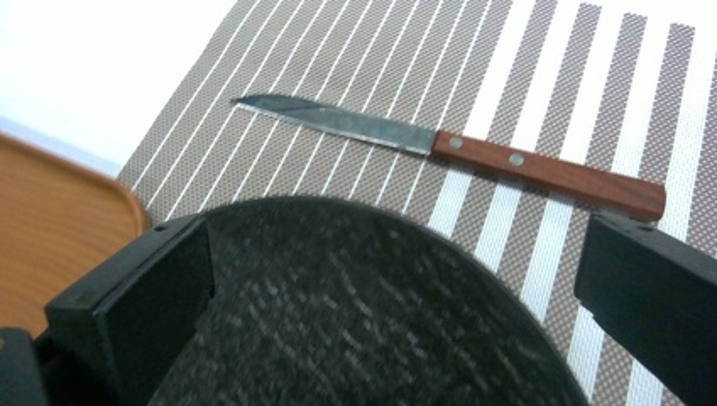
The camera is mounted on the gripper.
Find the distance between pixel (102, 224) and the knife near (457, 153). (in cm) 16.7cm.
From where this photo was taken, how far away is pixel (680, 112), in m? 0.172m.
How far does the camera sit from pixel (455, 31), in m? 0.199m.
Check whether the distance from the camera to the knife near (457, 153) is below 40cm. Yes.
